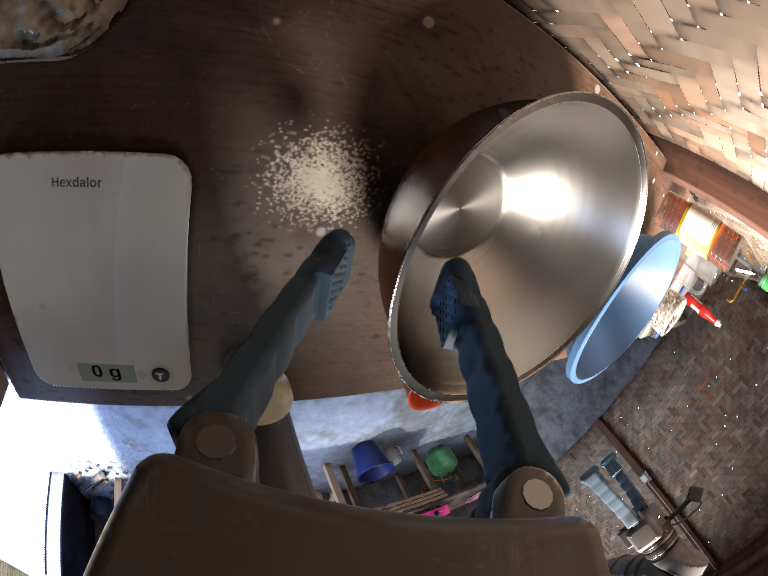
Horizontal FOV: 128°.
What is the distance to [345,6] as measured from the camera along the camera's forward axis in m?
0.18

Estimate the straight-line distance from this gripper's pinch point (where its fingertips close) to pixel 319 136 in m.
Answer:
0.13

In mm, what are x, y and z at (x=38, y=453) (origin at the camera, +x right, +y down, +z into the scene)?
(-1981, 949, 1079)

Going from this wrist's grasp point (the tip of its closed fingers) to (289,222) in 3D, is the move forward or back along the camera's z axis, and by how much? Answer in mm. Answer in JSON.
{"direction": "forward", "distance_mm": 82}

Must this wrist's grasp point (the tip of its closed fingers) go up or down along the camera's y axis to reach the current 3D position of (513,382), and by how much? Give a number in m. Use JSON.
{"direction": "down", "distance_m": 0.040}

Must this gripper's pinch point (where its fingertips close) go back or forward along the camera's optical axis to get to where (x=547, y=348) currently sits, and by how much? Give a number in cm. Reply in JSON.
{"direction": "forward", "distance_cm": 14.2}

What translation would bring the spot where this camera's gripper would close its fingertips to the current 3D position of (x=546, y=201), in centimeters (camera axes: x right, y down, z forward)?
(16.0, -8.0, 14.0)

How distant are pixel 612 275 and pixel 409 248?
0.826 feet

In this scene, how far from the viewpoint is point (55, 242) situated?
0.535 ft

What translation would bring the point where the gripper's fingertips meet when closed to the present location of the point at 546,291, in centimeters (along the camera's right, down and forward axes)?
(16.9, 1.2, 16.4)

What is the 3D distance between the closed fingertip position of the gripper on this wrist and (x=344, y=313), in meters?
0.17

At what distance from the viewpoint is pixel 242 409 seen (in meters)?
0.08

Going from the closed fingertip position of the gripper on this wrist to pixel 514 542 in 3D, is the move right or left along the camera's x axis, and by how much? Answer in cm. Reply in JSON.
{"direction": "right", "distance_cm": 1.9}

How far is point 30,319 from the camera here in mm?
175

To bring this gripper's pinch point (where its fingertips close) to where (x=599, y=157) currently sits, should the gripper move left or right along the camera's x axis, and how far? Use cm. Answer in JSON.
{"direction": "right", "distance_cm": 18.0}

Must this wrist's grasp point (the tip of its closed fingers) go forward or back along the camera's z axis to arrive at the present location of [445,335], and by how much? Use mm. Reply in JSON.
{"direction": "back", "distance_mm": 26}

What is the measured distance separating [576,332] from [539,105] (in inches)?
9.75

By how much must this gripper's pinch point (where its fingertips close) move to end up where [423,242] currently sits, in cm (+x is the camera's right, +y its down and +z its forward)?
(3.2, -3.5, 14.6)

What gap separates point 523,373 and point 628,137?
0.23 meters

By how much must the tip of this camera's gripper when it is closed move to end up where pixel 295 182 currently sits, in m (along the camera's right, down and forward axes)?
(-0.071, -0.071, 0.065)
